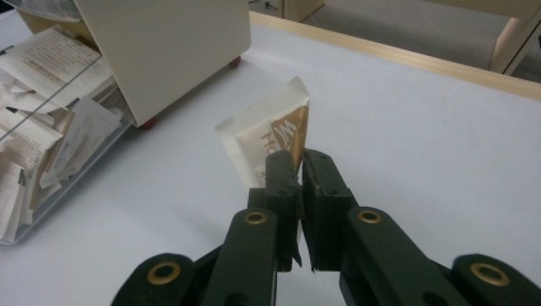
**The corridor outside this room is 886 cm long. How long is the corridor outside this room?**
The corridor outside this room is 886 cm long.

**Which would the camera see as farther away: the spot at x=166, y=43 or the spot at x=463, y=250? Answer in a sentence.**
My answer is the spot at x=166, y=43.

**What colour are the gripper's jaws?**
Black

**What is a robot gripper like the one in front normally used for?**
It is used for grasping and moving objects.

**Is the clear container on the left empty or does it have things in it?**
It is full of small paper packets.

